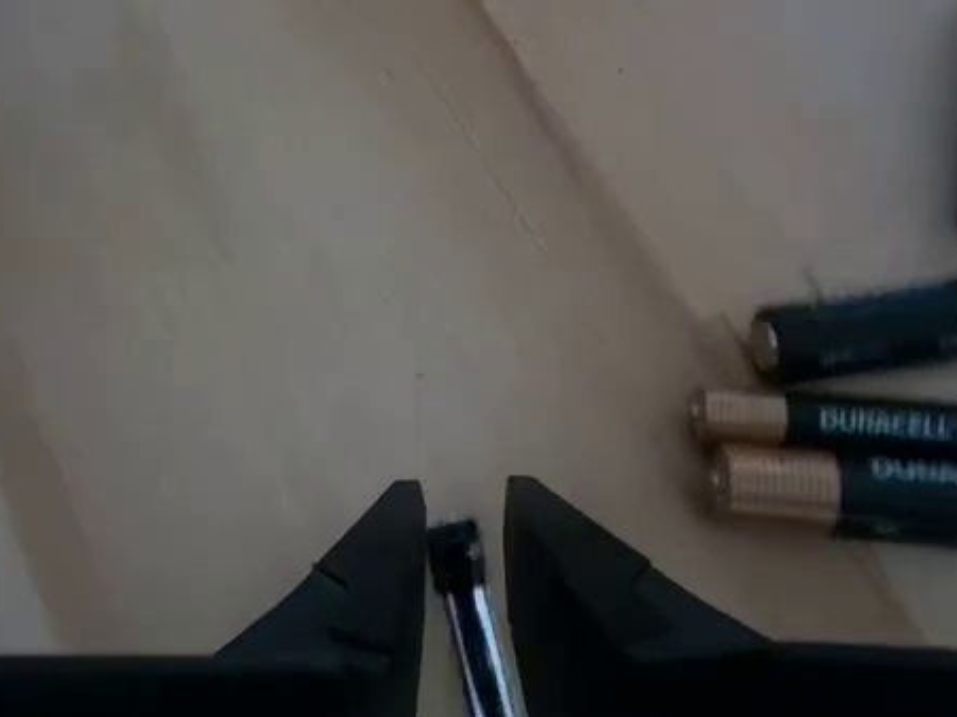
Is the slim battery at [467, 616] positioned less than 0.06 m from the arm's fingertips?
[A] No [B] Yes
B
